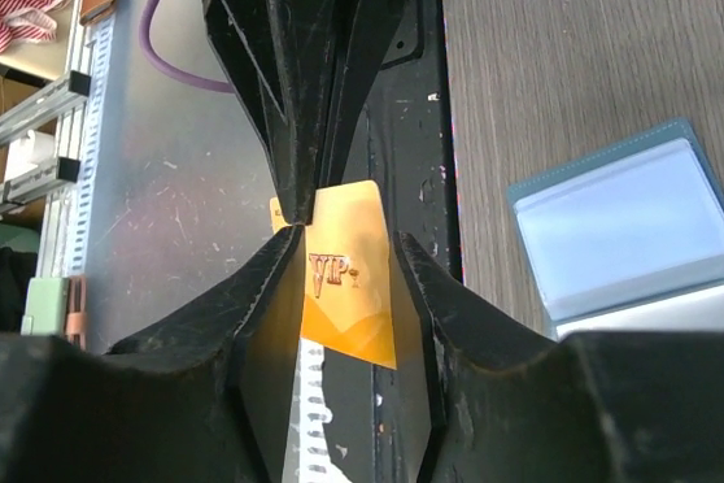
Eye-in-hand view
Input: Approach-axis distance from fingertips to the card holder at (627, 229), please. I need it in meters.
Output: approximately 0.079 meters
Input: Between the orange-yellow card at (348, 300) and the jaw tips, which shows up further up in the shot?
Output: the jaw tips
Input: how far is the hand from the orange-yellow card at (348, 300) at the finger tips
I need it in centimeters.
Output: approximately 3.0 centimeters
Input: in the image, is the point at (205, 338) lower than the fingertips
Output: yes
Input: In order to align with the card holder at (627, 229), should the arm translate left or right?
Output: right
